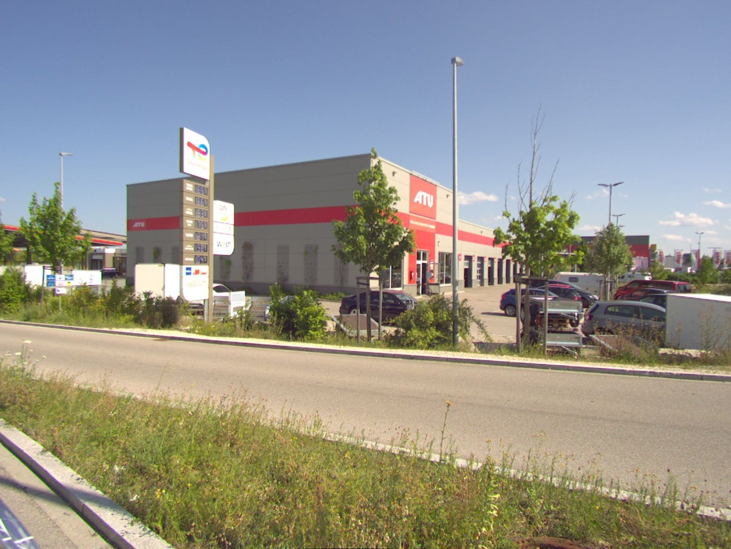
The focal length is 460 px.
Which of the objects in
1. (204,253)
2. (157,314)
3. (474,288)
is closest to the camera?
(204,253)

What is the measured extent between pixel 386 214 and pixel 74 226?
607 inches

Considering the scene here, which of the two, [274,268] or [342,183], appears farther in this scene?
[274,268]

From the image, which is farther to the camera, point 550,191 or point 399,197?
point 399,197

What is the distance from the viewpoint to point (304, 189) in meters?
30.7

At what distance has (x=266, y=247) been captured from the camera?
32344mm

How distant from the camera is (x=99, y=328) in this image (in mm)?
14211

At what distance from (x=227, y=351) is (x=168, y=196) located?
104 feet

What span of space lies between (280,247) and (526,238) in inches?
913

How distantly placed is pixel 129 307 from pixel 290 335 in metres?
7.30

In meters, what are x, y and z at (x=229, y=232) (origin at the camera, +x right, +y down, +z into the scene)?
(-5.03, -1.51, 16.66)

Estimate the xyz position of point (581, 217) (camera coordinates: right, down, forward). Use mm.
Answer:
(4890, -1257, 10542)

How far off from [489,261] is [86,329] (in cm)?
5291

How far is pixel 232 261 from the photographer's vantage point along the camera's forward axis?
34.0m

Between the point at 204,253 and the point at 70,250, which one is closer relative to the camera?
the point at 204,253

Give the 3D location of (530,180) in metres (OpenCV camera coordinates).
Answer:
(3.88, -2.16, 10.89)

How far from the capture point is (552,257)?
37.2 ft

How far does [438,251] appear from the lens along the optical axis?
3944 centimetres

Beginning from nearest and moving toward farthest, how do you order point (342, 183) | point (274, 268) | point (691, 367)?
point (691, 367) → point (342, 183) → point (274, 268)

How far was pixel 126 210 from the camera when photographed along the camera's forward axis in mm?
40341

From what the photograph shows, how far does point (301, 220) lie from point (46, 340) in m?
19.9

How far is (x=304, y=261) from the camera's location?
30.7 m

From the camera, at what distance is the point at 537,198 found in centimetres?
1091
